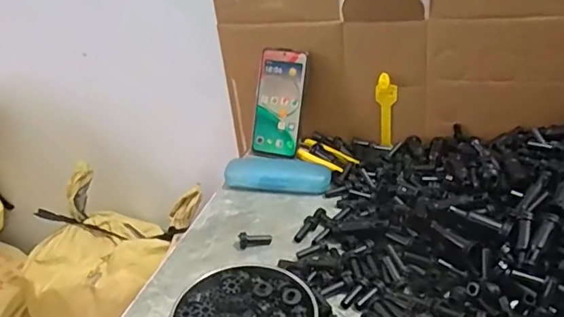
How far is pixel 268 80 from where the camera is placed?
0.85 m

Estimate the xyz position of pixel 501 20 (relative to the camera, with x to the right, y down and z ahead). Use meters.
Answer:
(0.301, -0.190, 0.719)

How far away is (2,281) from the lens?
1183 mm

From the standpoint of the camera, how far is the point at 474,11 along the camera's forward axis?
0.73m

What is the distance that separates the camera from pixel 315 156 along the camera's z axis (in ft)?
2.73

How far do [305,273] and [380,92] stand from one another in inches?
13.91

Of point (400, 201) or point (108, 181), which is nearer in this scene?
point (400, 201)

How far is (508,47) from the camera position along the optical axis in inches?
28.83

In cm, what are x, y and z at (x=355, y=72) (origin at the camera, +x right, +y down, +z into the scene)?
(11.5, -13.5, 82.6)

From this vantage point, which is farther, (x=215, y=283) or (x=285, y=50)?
(x=285, y=50)

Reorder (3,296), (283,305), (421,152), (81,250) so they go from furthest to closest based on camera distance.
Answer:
(3,296)
(81,250)
(421,152)
(283,305)

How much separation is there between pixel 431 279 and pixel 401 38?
1.230ft

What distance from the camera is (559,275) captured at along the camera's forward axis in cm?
51.0

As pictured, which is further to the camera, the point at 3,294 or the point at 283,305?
the point at 3,294

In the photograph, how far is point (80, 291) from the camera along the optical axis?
889mm

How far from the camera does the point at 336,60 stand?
823 mm

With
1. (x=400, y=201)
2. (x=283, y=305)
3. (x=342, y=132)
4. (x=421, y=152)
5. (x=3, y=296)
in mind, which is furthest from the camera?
(x=3, y=296)

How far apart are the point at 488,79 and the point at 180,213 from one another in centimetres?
58.0

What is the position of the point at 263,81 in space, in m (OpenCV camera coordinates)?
(-0.030, -0.125, 0.854)

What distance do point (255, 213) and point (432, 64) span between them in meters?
0.35

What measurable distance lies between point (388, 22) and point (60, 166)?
0.85 m

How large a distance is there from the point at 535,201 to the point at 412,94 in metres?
0.29

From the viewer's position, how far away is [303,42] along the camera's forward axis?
0.82 meters
